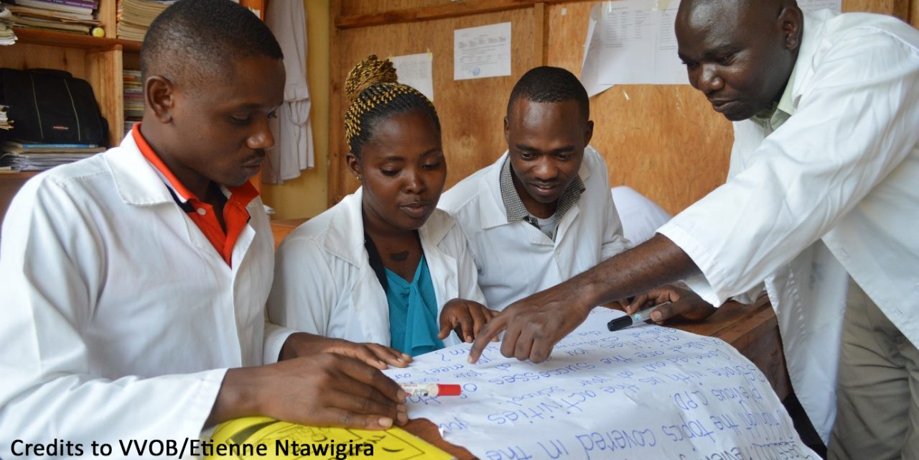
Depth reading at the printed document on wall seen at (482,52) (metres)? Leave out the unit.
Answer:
3.59
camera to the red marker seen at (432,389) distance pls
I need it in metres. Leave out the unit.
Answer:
1.39
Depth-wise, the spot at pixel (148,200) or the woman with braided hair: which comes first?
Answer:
spot at pixel (148,200)
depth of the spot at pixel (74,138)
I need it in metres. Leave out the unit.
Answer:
3.08
